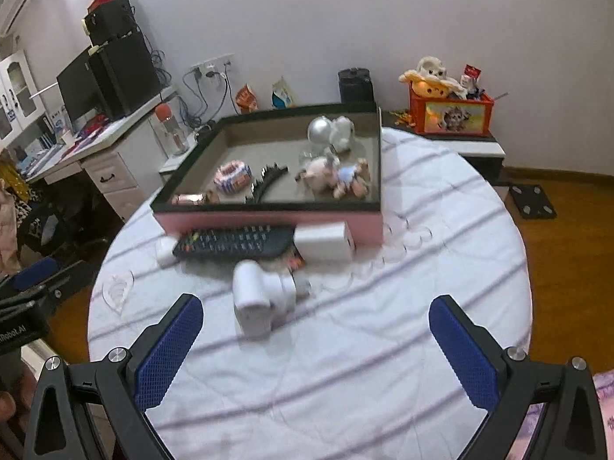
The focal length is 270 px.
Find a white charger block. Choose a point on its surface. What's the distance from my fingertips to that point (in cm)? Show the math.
Where the fingertips would meet: pixel (316, 295), depth ≈ 12.9 cm
White charger block: pixel (327, 241), depth ≈ 24.3 cm
Forward = object depth − fingertip depth = 24.3 − 12.9 = 11.4 cm
Right of the fingertips ≈ 1.1 cm
Down from the fingertips ≈ -1.7 cm
Total distance = √(forward² + right² + down²) = √(11.4² + 1.1² + (-1.7)²) = 11.6 cm
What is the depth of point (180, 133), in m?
1.10
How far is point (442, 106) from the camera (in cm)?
86.7
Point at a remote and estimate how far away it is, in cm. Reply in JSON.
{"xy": [252, 241], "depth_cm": 25.6}
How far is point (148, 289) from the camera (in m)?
0.28
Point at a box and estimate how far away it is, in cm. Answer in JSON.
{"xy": [264, 138], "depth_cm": 46.4}
